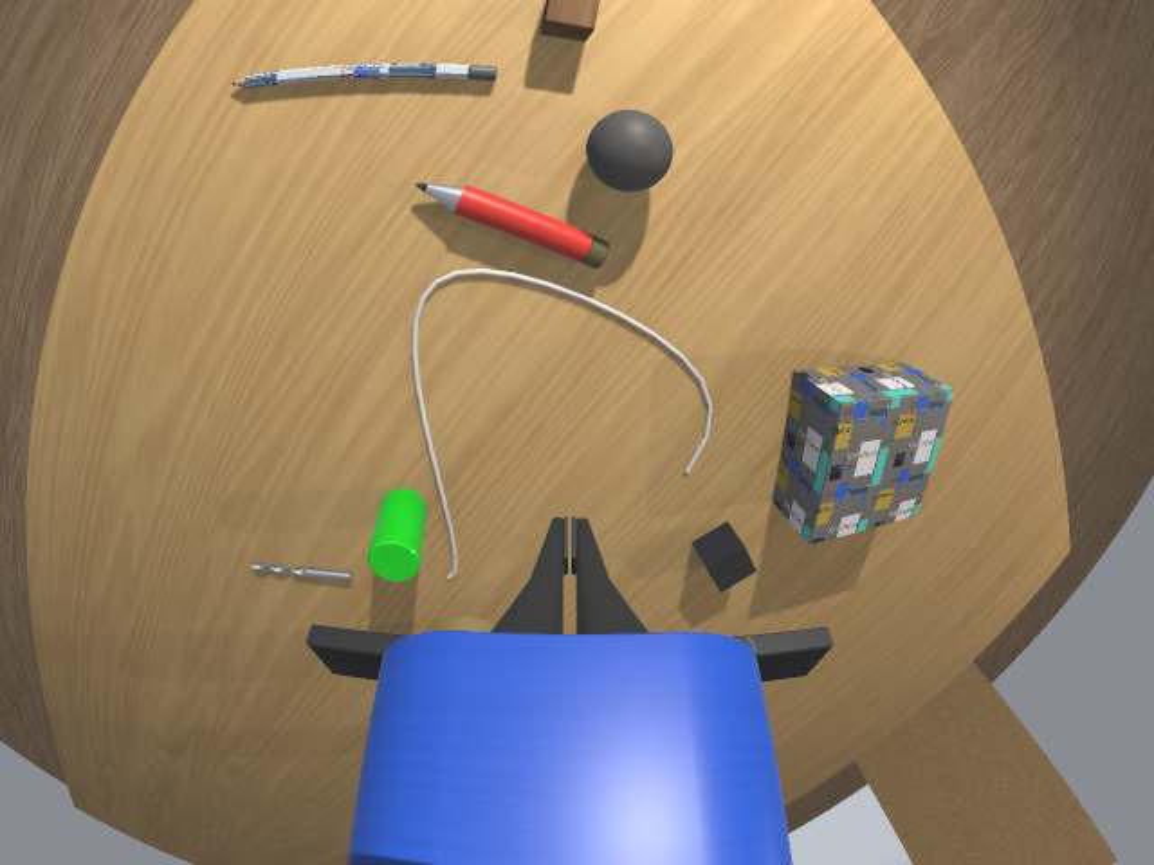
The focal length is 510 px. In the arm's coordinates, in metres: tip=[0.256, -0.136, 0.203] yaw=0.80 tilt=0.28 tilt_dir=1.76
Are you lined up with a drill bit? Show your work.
Drill bit: at (305, 572)
Going straight down, the gripper lands at: (528, 367)
Offset right in the image: about -0.156 m
Offset up in the image: about -0.128 m
Image right, in the arm's axes = (cos(yaw), sin(yaw)) = (cos(0.80), sin(0.80)) = (0.697, 0.717)
Image up, in the arm's axes = (-sin(yaw), cos(yaw)) = (-0.717, 0.697)
Move = offset right * image right + offset up * image up = -0.156 * (0.697, 0.717) + (-0.128) * (-0.717, 0.697) = (-0.017, -0.201) m
Goal = tip + move = (0.256, -0.136) + (-0.017, -0.201) = (0.239, -0.337) m
Distance to move = sqrt((-0.017)^2 + (-0.201)^2) = 0.202 m
Lined up (within 0.02 m)? 0.202 >= 0.02, so no
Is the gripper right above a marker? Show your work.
Marker: at (522, 222)
Going straight down, the gripper lands at: (528, 367)
Offset right in the image: about -0.002 m
Offset up in the image: about 0.077 m
Image right, in the arm's axes = (cos(yaw), sin(yaw)) = (cos(0.80), sin(0.80)) = (0.697, 0.717)
Image up, in the arm's axes = (-sin(yaw), cos(yaw)) = (-0.717, 0.697)
Move = offset right * image right + offset up * image up = -0.002 * (0.697, 0.717) + 0.077 * (-0.717, 0.697) = (-0.057, 0.052) m
Goal = tip + move = (0.256, -0.136) + (-0.057, 0.052) = (0.199, -0.084) m
Distance to move = sqrt((-0.057)^2 + 0.052^2) = 0.077 m
Lined up (within 0.02 m)? 0.077 >= 0.02, so no
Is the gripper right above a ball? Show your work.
Ball: at (630, 150)
Going straight down, the gripper lands at: (528, 367)
Offset right in the image: about 0.041 m
Offset up in the image: about 0.111 m
Image right, in the arm's axes = (cos(yaw), sin(yaw)) = (cos(0.80), sin(0.80)) = (0.697, 0.717)
Image up, in the arm's axes = (-sin(yaw), cos(yaw)) = (-0.717, 0.697)
Move = offset right * image right + offset up * image up = 0.041 * (0.697, 0.717) + 0.111 * (-0.717, 0.697) = (-0.051, 0.107) m
Goal = tip + move = (0.256, -0.136) + (-0.051, 0.107) = (0.205, -0.029) m
Distance to move = sqrt((-0.051)^2 + 0.107^2) = 0.119 m
Lined up (within 0.02 m)? 0.119 >= 0.02, so no
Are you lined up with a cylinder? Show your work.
Cylinder: at (399, 536)
Going straight down, the gripper lands at: (528, 367)
Offset right in the image: about -0.073 m
Offset up in the image: about -0.070 m
Image right, in the arm's axes = (cos(yaw), sin(yaw)) = (cos(0.80), sin(0.80)) = (0.697, 0.717)
Image up, in the arm's axes = (-sin(yaw), cos(yaw)) = (-0.717, 0.697)
Move = offset right * image right + offset up * image up = -0.073 * (0.697, 0.717) + (-0.070) * (-0.717, 0.697) = (-0.001, -0.101) m
Goal = tip + move = (0.256, -0.136) + (-0.001, -0.101) = (0.255, -0.237) m
Distance to move = sqrt((-0.001)^2 + (-0.101)^2) = 0.101 m
Lined up (within 0.02 m)? 0.101 >= 0.02, so no
